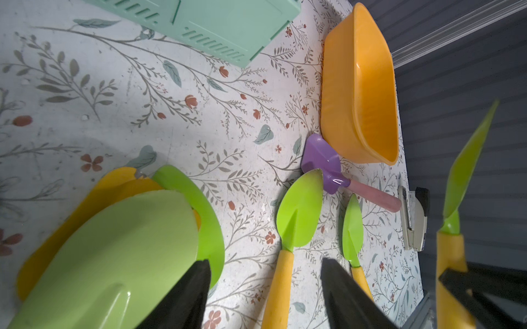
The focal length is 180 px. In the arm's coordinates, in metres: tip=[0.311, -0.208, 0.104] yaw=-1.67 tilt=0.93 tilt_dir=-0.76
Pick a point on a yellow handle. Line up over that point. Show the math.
Yellow handle: pixel (277, 306)
Spot straight below the gripper: (206, 246)
Gap right in the image ≈ 0.072 m
Gap up in the image ≈ -0.060 m
Image right, in the arm's axes = (cos(yaw), sin(yaw)) = (cos(-1.67), sin(-1.67)) = (-0.099, -0.995)
Image up, in the arm's axes = (-sin(yaw), cos(yaw)) = (0.995, -0.099)
Move = gap right × image right + gap up × image up = 0.072 × (-0.099, -0.995) + (-0.060) × (0.995, -0.099) = (-0.067, -0.066) m
Target = tip + move = (0.311, -0.208) + (-0.067, -0.066) = (0.244, -0.274) m
Length of the move = √((-0.067)² + (-0.066)²) = 0.094 m
Lined up already (within 0.02 m)? 0.094 ≥ 0.02, so no
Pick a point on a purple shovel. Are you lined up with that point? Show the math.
Purple shovel: pixel (321, 156)
Spot straight below the gripper: (206, 246)
Gap right in the image ≈ 0.173 m
Gap up in the image ≈ 0.098 m
Image right, in the arm's axes = (cos(yaw), sin(yaw)) = (cos(-1.67), sin(-1.67)) = (-0.099, -0.995)
Image up, in the arm's axes = (-sin(yaw), cos(yaw)) = (0.995, -0.099)
Move = gap right × image right + gap up × image up = 0.173 × (-0.099, -0.995) + 0.098 × (0.995, -0.099) = (0.080, -0.182) m
Target = tip + move = (0.311, -0.208) + (0.080, -0.182) = (0.391, -0.390) m
Length of the move = √(0.080² + (-0.182)²) = 0.199 m
Lined up (within 0.02 m)? 0.199 ≥ 0.02, so no
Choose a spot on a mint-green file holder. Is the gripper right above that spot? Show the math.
Mint-green file holder: pixel (229, 29)
Spot straight below the gripper: (206, 246)
Gap right in the image ≈ -0.003 m
Gap up in the image ≈ 0.171 m
Image right, in the arm's axes = (cos(yaw), sin(yaw)) = (cos(-1.67), sin(-1.67)) = (-0.099, -0.995)
Image up, in the arm's axes = (-sin(yaw), cos(yaw)) = (0.995, -0.099)
Move = gap right × image right + gap up × image up = -0.003 × (-0.099, -0.995) + 0.171 × (0.995, -0.099) = (0.170, -0.014) m
Target = tip + move = (0.311, -0.208) + (0.170, -0.014) = (0.481, -0.222) m
Length of the move = √(0.170² + (-0.014)²) = 0.171 m
Lined up (within 0.02 m)? 0.171 ≥ 0.02, so no
